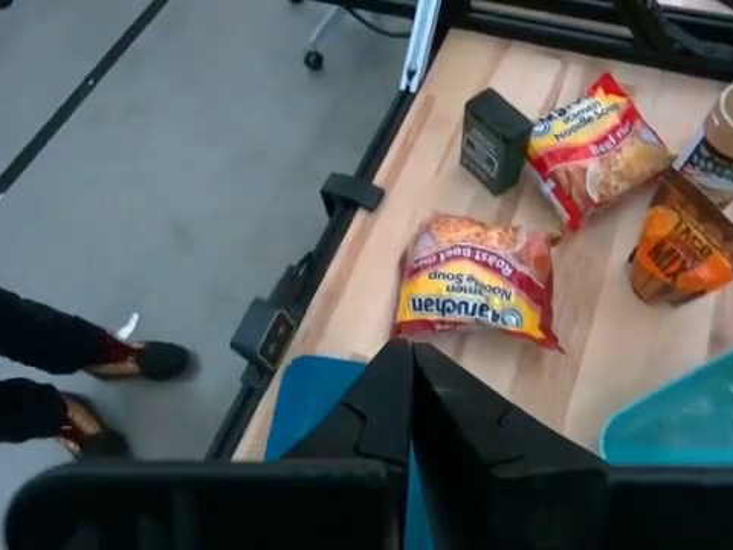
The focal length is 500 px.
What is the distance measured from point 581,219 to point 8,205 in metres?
1.833

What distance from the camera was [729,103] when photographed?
369mm

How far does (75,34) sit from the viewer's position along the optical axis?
1981mm

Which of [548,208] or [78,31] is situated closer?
[548,208]

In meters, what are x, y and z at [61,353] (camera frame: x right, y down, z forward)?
(-0.667, 0.172, 1.074)

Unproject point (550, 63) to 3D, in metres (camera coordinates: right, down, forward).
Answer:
(0.202, -0.232, 0.541)

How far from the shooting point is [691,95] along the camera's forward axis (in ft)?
1.648

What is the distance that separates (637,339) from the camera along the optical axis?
0.404m

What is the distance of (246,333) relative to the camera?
0.386 metres

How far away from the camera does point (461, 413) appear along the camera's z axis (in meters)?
0.070

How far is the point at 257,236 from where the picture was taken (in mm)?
1468

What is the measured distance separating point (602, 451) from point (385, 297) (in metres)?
0.208

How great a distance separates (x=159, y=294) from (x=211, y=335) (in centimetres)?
21.6

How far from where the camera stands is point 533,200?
469mm

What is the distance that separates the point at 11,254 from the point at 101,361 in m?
0.640

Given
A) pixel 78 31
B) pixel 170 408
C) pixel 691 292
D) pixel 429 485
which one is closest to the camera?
pixel 429 485

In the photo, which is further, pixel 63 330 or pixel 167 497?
pixel 63 330

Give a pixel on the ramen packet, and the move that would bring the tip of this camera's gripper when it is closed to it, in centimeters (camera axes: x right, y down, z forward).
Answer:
[475,281], offset (7.4, -1.4, 27.6)
